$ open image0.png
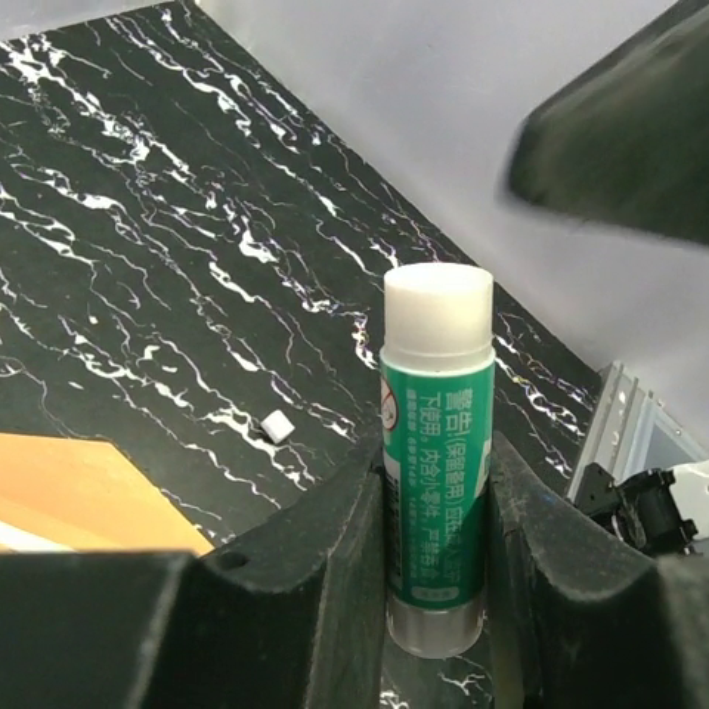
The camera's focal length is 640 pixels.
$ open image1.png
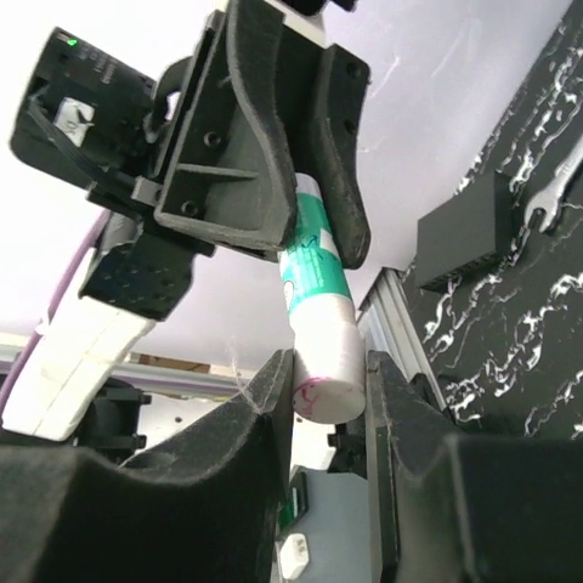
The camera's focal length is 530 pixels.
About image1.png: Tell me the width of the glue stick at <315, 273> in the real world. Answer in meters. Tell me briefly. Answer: Close to 0.020 m.
